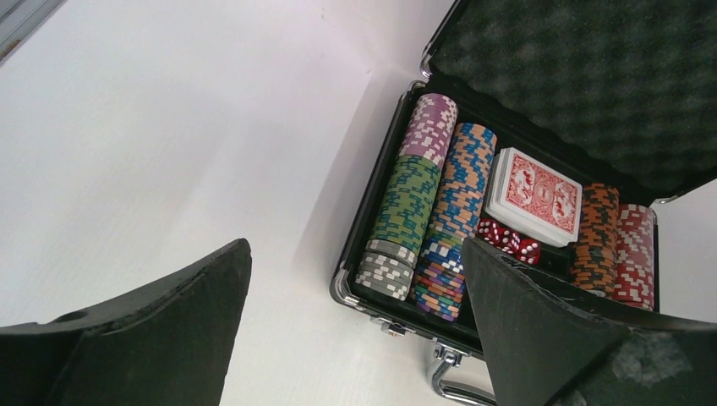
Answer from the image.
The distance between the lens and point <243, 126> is 297 mm.
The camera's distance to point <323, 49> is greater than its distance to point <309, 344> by 81 mm.
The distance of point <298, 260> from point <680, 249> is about 449 mm.
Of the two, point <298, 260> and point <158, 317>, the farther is point <298, 260>.
